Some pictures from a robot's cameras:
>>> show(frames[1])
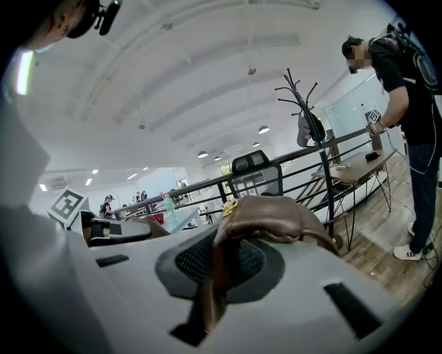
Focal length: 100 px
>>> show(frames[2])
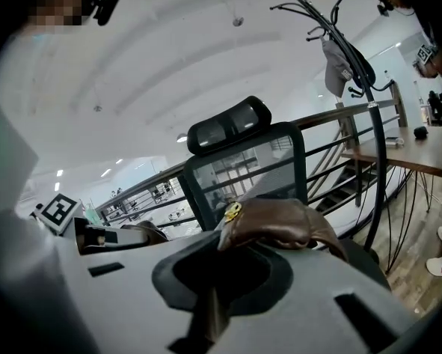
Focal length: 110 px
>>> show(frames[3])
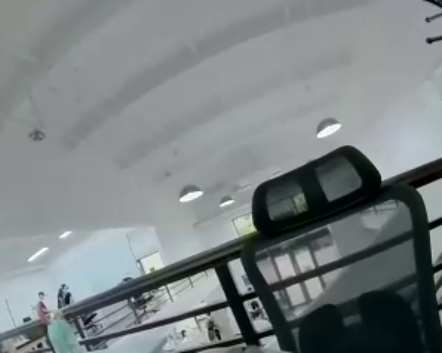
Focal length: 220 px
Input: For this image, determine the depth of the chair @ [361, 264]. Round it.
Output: 0.5 m or so.
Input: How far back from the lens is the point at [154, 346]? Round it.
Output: About 0.7 m from the camera.
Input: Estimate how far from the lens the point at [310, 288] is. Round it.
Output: Its depth is about 0.5 m.
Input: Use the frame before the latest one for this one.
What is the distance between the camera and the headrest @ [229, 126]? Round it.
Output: I'd say 0.4 m.
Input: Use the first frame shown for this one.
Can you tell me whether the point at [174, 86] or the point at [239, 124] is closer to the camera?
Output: The point at [174, 86].
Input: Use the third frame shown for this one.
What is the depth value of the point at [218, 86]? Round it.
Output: It's 3.9 m away.
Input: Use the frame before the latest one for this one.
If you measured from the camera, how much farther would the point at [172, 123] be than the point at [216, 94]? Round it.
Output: That's about 0.8 m.
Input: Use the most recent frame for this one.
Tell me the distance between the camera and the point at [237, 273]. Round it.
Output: The camera is 0.8 m from the point at [237, 273].
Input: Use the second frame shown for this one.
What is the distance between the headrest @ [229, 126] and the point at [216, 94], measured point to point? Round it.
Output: I get 4.1 m.
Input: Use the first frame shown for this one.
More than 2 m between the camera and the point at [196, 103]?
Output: yes
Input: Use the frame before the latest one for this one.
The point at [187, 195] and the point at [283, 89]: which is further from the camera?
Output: The point at [283, 89] is farther.
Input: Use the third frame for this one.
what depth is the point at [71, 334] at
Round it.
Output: The point at [71, 334] sits about 0.5 m away.
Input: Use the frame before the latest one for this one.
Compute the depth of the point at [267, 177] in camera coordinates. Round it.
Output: Its depth is about 0.4 m.
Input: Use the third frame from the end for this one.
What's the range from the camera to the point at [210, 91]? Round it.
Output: The point at [210, 91] sits about 2.8 m away.
